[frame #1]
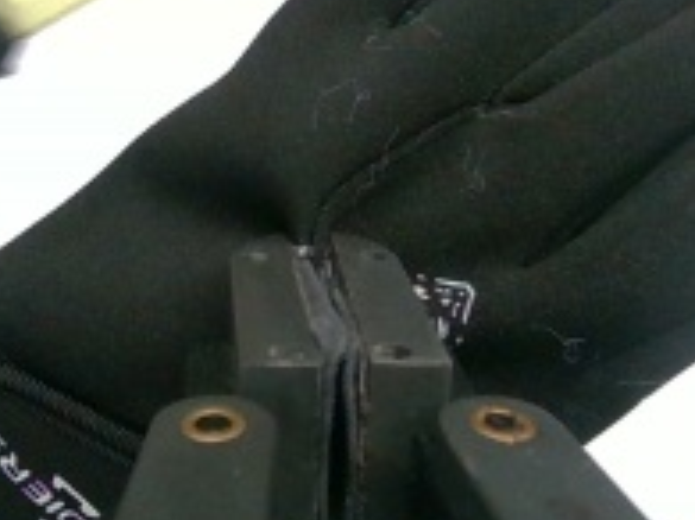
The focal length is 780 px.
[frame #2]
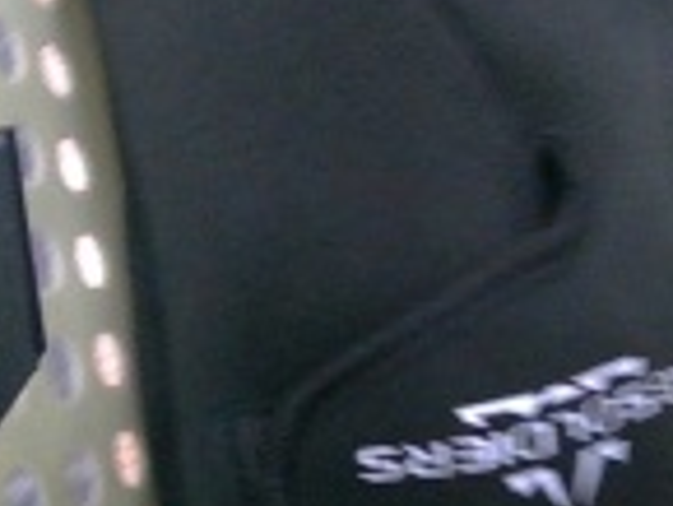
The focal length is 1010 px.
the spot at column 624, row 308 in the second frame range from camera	5.1in
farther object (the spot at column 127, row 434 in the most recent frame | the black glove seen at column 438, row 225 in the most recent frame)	The spot at column 127, row 434 in the most recent frame
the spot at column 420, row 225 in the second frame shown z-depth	5.2in
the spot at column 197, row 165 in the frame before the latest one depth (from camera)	5.3in
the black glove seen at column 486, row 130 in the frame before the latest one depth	4.9in
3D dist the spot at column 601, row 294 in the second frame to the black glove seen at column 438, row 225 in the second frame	0.9in
